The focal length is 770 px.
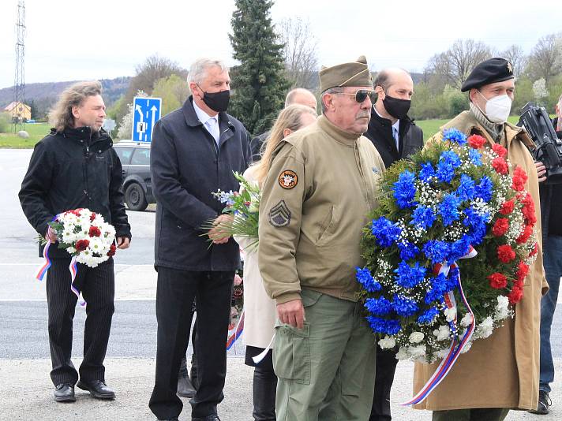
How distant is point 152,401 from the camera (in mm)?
5113

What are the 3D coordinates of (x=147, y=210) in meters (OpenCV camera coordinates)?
(-3.98, 0.01, 23.00)

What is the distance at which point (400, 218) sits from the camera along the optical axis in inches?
143

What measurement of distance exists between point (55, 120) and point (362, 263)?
3.11 meters

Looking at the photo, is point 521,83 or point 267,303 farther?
point 521,83

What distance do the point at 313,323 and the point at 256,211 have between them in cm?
88

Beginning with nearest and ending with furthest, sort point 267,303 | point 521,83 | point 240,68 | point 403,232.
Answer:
point 403,232 < point 267,303 < point 240,68 < point 521,83

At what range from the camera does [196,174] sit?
5088mm

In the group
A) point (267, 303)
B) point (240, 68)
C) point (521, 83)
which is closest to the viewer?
point (267, 303)

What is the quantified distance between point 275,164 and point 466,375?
149 cm

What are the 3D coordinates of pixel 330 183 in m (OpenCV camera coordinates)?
(0.24, -0.13, 3.74)

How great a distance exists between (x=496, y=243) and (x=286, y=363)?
117 cm

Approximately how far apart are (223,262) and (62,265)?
4.69 ft

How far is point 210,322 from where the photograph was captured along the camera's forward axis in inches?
208

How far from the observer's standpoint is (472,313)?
3664mm

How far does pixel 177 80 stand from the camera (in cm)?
7854

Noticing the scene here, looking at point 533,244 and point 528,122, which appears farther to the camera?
point 528,122

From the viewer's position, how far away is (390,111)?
217 inches

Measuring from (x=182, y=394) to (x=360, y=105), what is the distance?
3067 millimetres

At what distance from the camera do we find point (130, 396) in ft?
19.1

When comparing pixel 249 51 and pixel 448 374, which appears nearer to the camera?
pixel 448 374

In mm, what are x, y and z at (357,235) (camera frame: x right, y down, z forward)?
(369, 120, 3735)

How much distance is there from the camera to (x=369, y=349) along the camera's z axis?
155 inches
